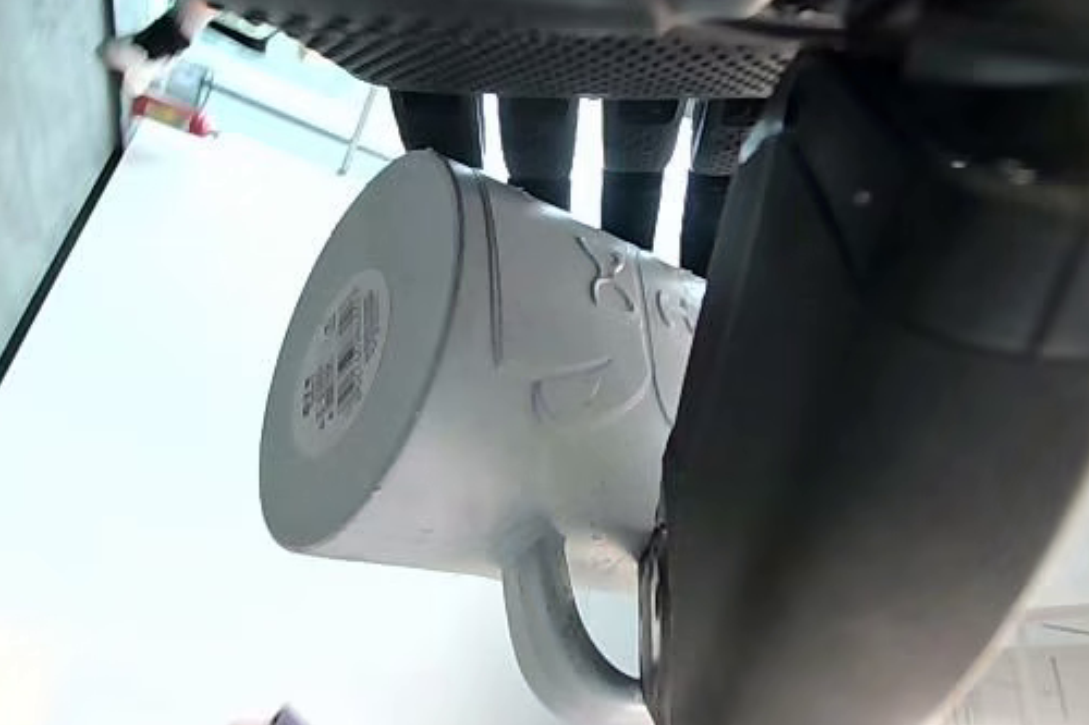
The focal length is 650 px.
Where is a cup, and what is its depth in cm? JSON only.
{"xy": [449, 382], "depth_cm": 8.0}
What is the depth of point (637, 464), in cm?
9.3
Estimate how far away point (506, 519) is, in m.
0.090
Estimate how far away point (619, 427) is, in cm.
9.2
